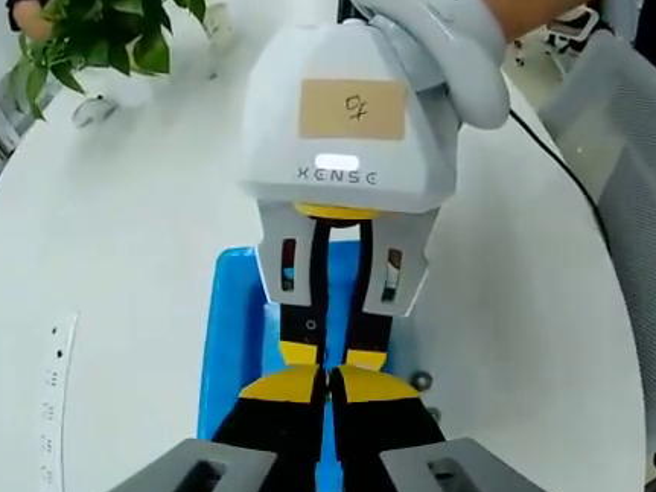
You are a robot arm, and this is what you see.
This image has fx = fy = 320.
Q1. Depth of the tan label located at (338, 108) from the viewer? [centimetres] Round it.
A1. 7 centimetres from the camera.

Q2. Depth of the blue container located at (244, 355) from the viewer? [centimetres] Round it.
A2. 23 centimetres from the camera.

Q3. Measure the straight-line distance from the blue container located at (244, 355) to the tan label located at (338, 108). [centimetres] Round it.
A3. About 21 centimetres.

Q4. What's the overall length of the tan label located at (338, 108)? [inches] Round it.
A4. It comes to about 1 inch.

